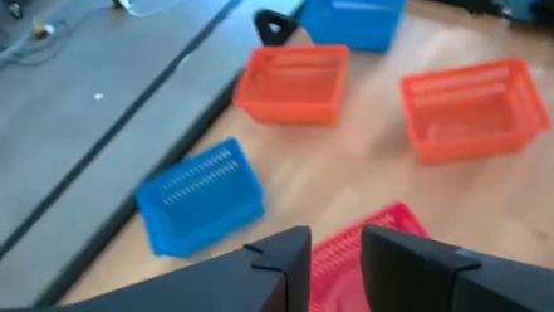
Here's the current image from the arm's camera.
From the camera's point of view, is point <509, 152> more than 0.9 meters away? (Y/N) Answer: N
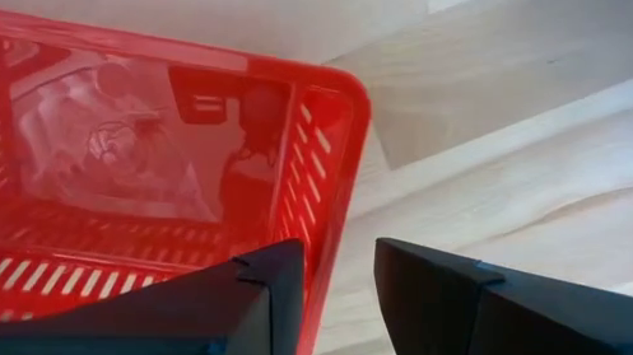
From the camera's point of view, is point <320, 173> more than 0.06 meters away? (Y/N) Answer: Y
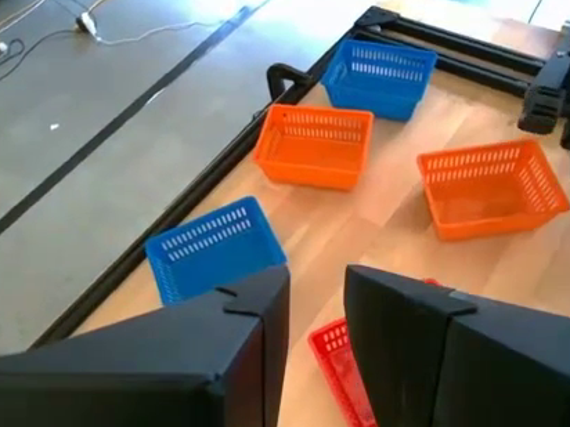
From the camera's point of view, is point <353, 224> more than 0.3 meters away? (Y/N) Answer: Y
